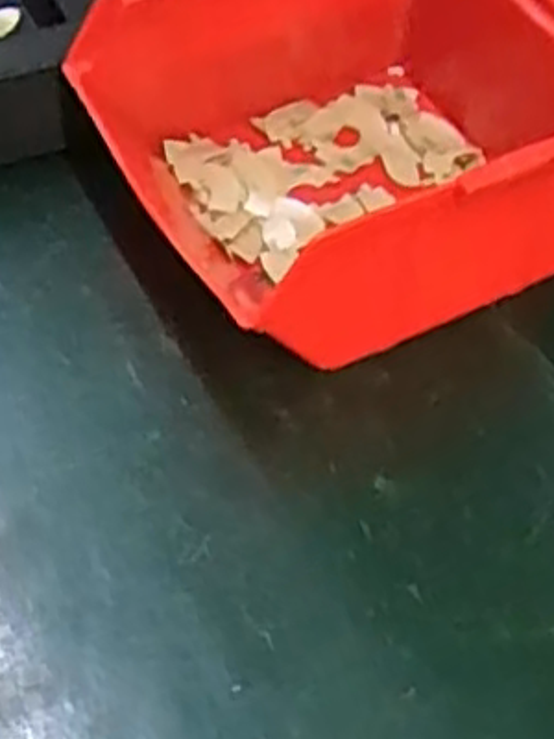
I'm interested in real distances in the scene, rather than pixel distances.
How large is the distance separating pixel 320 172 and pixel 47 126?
0.292ft

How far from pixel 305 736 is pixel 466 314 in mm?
140

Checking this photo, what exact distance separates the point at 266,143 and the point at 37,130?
75mm

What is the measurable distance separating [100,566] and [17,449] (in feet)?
0.14

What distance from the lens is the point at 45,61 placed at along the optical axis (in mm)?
335

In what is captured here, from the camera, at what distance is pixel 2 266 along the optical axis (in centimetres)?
33.5

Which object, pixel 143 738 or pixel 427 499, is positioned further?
pixel 427 499

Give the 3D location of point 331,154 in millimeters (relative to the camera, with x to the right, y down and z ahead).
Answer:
(18, -71, 363)

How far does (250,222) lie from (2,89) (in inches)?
3.36

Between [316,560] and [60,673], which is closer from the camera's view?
[60,673]

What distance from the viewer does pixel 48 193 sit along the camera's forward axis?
1.160ft

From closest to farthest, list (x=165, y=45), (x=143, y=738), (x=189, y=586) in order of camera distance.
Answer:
(x=143, y=738) → (x=189, y=586) → (x=165, y=45)

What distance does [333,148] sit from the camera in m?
0.36

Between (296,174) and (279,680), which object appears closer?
(279,680)

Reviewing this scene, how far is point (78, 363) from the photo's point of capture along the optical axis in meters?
0.31

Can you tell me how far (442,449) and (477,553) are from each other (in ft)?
0.11

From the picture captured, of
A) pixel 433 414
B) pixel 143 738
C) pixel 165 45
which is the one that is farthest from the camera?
pixel 165 45

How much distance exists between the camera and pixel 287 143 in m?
0.36

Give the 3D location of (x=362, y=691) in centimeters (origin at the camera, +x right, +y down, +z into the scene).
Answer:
(2.1, 7.8, 25.6)

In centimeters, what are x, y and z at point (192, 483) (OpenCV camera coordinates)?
(-2.3, 3.1, 29.1)

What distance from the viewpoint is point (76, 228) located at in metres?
0.34

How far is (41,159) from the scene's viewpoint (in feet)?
1.17

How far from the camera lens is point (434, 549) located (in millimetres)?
284
